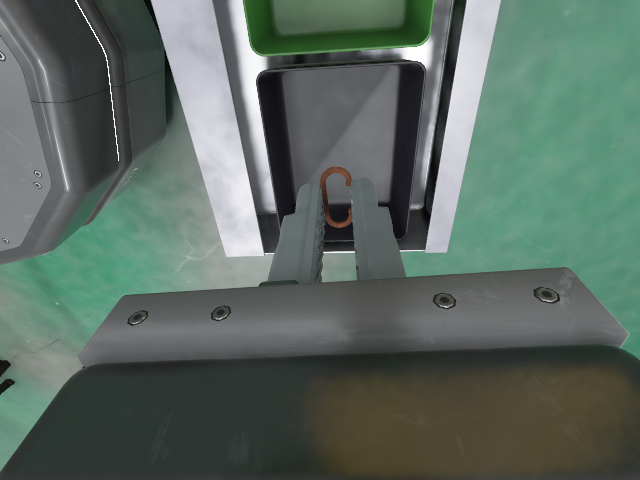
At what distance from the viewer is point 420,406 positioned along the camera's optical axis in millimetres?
51

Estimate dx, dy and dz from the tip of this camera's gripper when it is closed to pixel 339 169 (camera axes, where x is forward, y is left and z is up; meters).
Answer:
(-0.011, 0.000, 0.012)

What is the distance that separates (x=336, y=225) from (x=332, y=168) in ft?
0.105

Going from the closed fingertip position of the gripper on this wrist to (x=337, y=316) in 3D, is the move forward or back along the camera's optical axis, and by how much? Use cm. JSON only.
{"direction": "back", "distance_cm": 9.3}

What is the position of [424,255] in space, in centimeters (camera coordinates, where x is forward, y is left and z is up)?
(71.5, -23.3, -3.5)

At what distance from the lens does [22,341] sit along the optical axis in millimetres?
973

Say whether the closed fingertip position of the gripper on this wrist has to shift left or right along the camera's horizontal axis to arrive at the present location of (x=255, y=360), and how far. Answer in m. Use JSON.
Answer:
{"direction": "left", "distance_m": 0.021}

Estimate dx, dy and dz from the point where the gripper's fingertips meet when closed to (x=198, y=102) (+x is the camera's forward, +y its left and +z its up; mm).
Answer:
(217, 152, 142)

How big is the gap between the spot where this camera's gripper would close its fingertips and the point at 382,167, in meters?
0.408

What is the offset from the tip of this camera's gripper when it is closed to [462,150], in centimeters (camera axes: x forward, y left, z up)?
(23.7, -16.8, 9.0)

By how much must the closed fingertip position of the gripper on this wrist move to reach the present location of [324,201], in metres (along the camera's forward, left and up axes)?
(-0.001, 0.006, -0.002)

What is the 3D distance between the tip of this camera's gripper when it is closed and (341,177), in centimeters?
40.7

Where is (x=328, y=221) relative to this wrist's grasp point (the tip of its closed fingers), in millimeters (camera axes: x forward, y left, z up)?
(6, 4, -11)

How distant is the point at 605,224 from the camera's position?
649mm

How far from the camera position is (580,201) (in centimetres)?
62.2

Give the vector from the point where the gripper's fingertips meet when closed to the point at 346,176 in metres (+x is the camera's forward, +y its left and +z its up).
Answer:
(-0.009, -0.004, 0.009)

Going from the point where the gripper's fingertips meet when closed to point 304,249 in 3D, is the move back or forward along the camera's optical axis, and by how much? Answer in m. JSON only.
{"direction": "back", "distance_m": 0.049}

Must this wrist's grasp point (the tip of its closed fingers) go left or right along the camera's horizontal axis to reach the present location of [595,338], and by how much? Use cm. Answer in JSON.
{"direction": "right", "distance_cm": 4.2}
